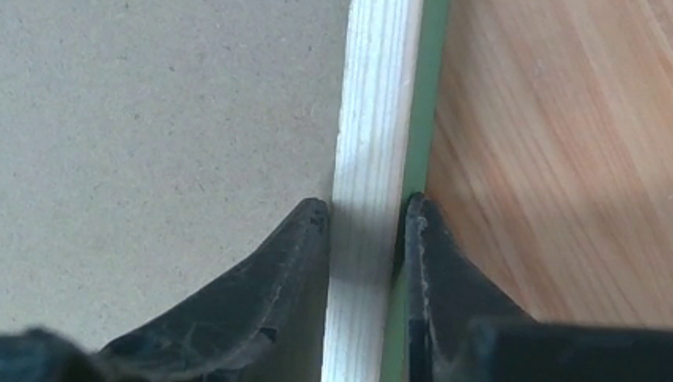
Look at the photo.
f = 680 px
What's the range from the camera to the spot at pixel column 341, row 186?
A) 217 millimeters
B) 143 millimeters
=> B)
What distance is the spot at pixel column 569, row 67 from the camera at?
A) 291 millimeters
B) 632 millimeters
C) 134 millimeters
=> C)
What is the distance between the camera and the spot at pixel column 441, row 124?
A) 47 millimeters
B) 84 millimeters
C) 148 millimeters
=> C)
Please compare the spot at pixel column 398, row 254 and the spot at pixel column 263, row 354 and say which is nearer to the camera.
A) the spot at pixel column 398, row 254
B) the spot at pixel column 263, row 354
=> B)
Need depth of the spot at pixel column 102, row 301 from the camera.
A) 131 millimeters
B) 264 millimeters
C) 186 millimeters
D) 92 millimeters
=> C)
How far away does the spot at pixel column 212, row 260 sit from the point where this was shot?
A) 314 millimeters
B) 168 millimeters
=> B)
